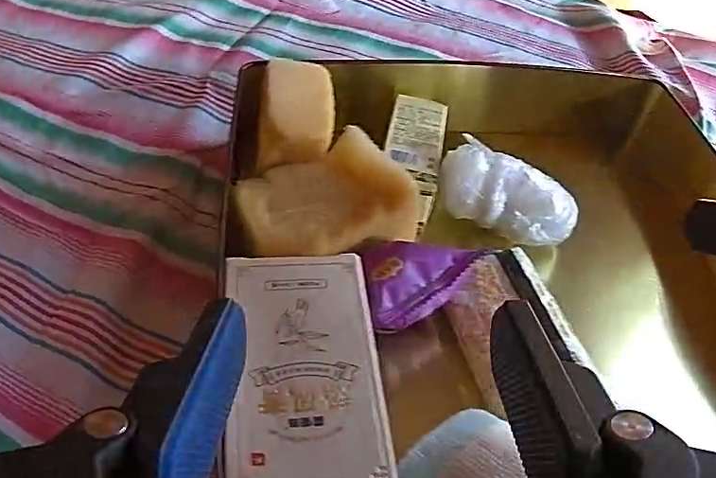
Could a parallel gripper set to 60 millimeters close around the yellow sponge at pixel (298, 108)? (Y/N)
Y
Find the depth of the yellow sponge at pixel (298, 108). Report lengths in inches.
11.1 inches
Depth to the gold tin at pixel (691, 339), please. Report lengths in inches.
10.5 inches
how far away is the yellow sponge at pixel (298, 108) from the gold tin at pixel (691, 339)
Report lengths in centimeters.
24.1 centimeters
